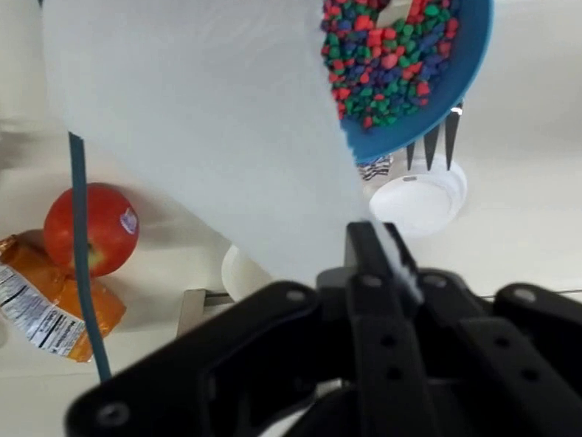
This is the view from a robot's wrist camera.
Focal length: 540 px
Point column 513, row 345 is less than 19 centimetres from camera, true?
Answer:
Yes.
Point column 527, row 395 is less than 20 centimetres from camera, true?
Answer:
Yes.
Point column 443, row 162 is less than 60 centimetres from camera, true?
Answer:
Yes.
